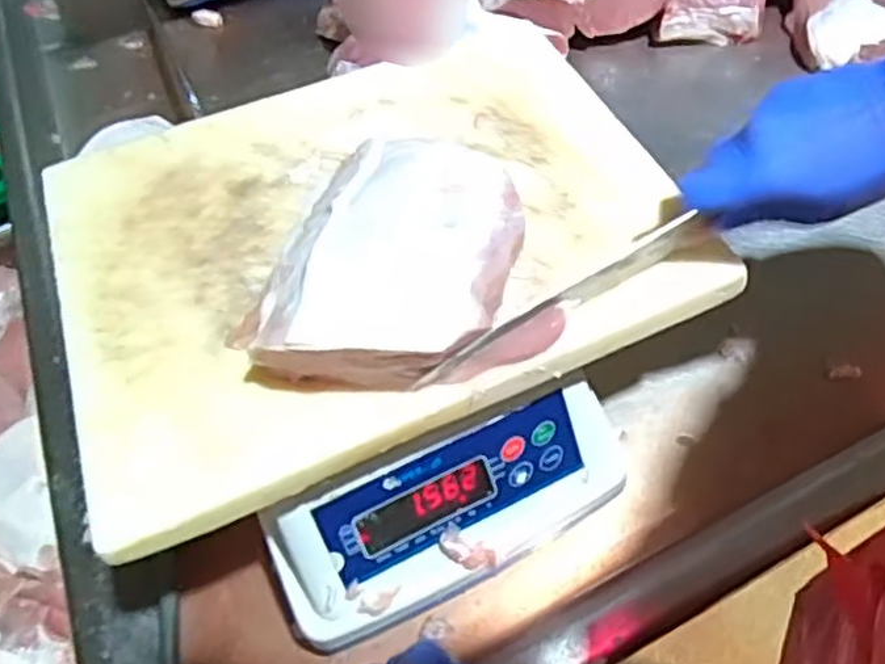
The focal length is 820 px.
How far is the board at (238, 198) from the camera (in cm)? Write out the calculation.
Edge pixels: (86, 524), (741, 262)
Actual size ≈ 45.4 cm
Size in the image = √((741 − 86)² + (524 − 262)²) = 705 px
Depth = focal length × actual size ÷ size in the image = 820 × 45.4 ÷ 705 = 52.8 cm
